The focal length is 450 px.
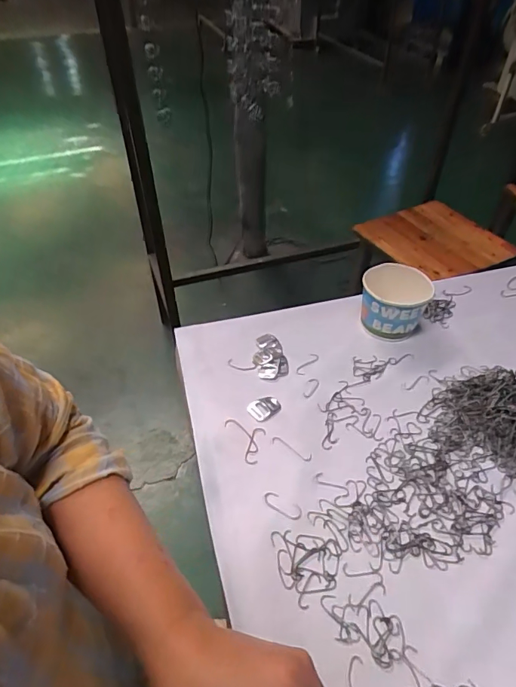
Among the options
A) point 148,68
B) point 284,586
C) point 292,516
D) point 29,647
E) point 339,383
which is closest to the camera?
point 29,647

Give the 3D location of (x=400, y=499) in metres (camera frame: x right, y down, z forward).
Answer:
(0.150, 0.164, 0.471)

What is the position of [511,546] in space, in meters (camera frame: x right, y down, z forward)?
(0.246, 0.198, 0.434)

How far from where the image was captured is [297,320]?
26.73 inches

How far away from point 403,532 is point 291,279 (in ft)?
4.693

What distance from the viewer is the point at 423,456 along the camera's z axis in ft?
1.657

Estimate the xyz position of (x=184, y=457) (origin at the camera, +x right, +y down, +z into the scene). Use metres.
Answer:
(-0.234, 0.364, 1.420)

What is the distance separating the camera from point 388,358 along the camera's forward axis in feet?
2.001

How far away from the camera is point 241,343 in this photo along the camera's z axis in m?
0.635

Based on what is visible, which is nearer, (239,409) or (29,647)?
(29,647)

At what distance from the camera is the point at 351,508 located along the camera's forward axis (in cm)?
46.2

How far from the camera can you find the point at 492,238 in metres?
1.099

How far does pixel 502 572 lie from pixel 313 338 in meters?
0.349

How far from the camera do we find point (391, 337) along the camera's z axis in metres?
0.632

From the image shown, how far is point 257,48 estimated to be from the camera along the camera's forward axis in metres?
1.029

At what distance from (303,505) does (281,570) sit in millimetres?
67

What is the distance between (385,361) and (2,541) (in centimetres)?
49.4

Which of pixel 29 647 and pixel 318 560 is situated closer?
pixel 29 647

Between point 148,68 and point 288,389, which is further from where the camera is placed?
point 148,68

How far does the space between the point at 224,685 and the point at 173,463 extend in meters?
1.233

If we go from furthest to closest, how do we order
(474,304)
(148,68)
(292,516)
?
(148,68) → (474,304) → (292,516)

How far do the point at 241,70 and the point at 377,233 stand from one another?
21.12 inches

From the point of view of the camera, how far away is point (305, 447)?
510mm
